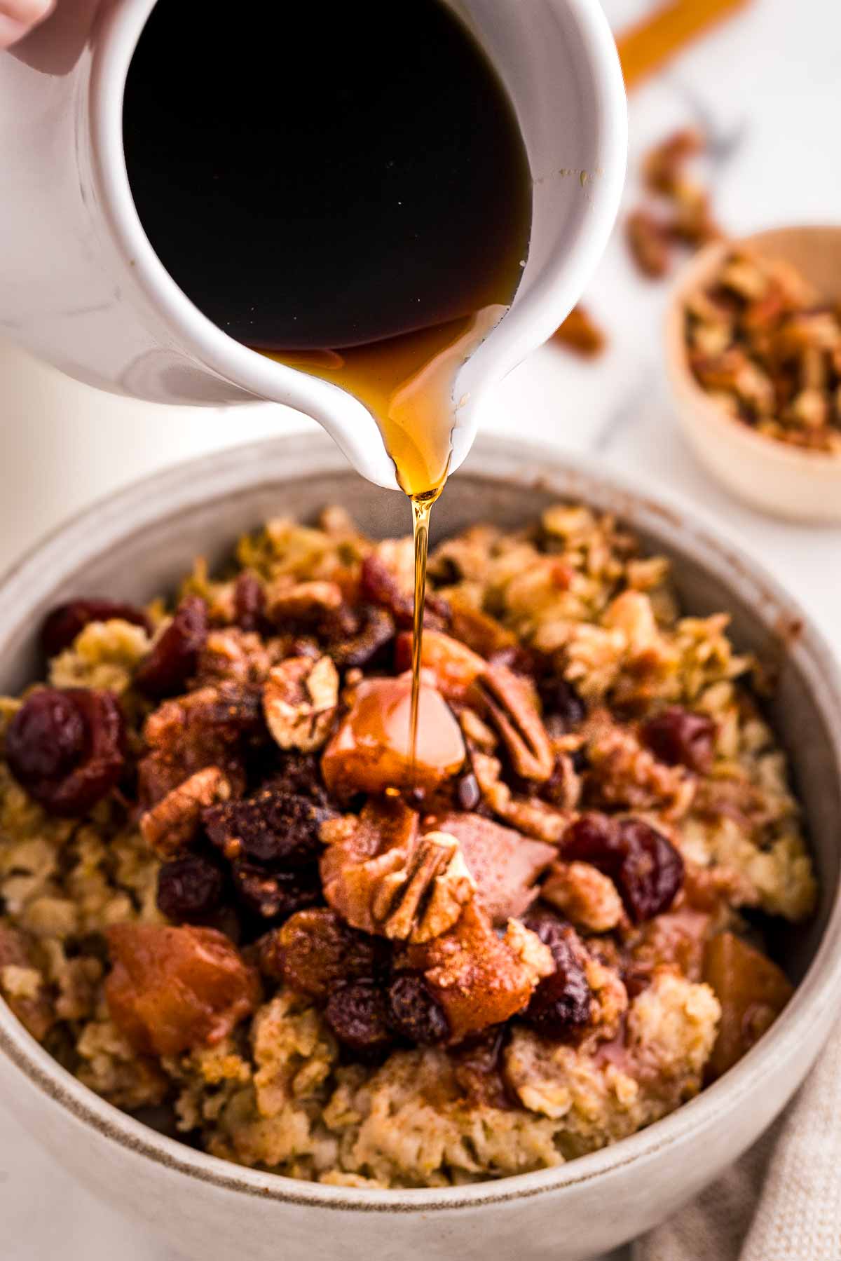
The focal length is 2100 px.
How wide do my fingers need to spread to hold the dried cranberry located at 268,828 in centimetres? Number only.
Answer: 1.3
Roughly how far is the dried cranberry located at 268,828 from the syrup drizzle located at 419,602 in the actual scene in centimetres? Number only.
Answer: 4.4
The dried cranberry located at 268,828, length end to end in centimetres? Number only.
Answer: 1.9
